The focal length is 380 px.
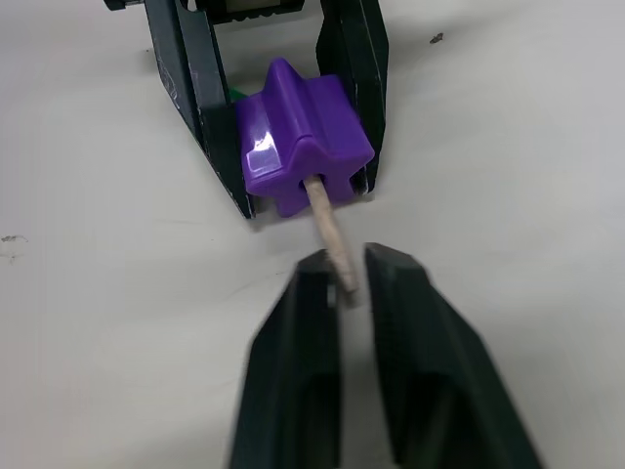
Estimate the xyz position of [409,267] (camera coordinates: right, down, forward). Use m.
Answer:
(0.020, 0.007, 0.080)

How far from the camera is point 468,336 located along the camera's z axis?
6.8 cm

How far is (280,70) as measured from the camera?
9.8cm

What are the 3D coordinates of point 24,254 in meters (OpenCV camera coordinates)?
(-0.082, 0.006, 0.108)

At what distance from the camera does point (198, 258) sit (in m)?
0.107

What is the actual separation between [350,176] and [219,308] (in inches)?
1.93

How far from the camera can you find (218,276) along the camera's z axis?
4.11 inches

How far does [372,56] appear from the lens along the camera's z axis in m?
0.106

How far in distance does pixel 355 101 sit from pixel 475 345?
6.9 cm

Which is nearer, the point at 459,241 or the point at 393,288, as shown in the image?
the point at 393,288

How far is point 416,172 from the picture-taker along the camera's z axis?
0.385ft

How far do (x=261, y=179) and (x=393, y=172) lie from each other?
0.146 feet

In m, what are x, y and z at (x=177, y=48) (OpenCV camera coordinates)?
(-0.034, -0.047, 0.096)

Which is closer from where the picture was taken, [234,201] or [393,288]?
[393,288]

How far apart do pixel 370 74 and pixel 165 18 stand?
0.183 ft

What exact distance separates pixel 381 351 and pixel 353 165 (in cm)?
4.7

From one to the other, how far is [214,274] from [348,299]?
37 millimetres

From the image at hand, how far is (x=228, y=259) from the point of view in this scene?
4.20 inches

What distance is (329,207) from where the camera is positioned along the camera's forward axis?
0.102m

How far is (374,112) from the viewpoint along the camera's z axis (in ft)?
0.344
